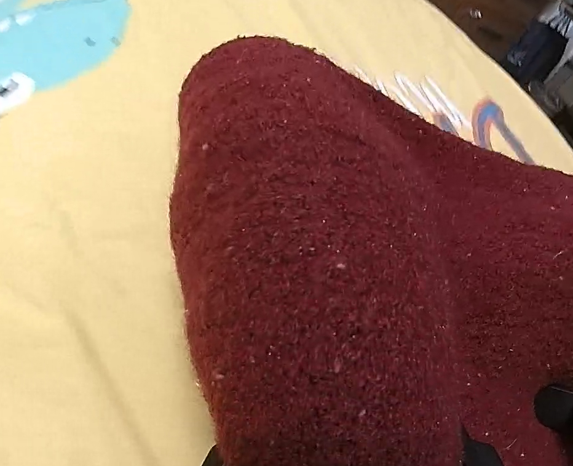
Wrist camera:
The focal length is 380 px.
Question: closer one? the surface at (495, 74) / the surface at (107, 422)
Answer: The surface at (107, 422).

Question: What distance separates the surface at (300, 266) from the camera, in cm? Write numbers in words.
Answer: Eight centimetres.

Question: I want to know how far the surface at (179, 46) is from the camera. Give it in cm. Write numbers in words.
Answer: Forty centimetres.

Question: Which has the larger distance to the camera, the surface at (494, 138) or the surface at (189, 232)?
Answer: The surface at (494, 138).

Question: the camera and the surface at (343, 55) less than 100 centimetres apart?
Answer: Yes.

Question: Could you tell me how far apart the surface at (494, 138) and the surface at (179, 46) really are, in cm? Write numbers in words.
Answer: Forty-one centimetres.

